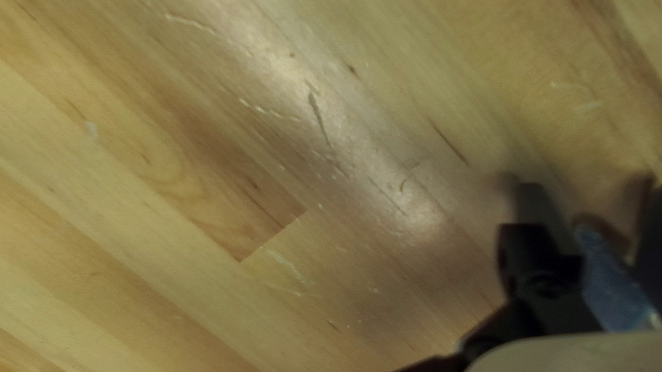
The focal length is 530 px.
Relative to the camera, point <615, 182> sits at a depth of 15 centimeters.
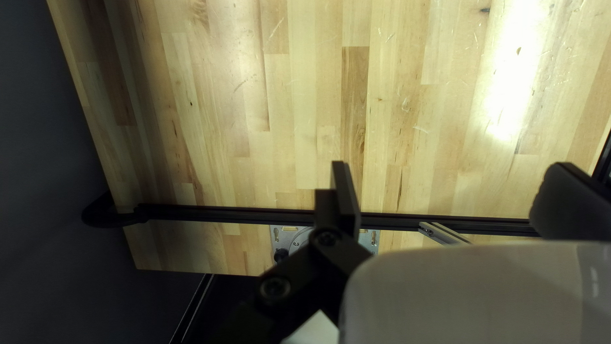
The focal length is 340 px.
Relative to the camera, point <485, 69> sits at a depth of 44 centimeters.
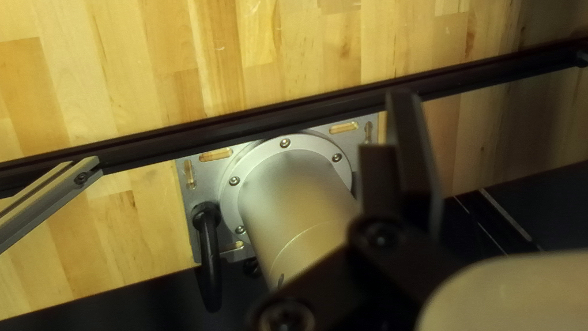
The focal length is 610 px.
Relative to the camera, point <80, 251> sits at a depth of 55 centimeters.
